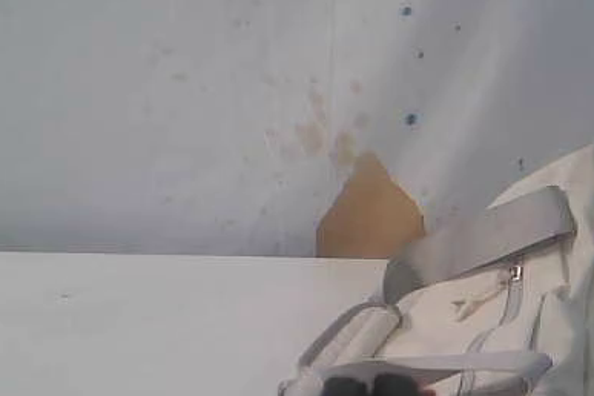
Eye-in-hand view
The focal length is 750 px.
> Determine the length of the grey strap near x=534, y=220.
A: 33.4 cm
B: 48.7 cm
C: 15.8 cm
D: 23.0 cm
C: 15.8 cm
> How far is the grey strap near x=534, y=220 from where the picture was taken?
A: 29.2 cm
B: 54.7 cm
B: 54.7 cm
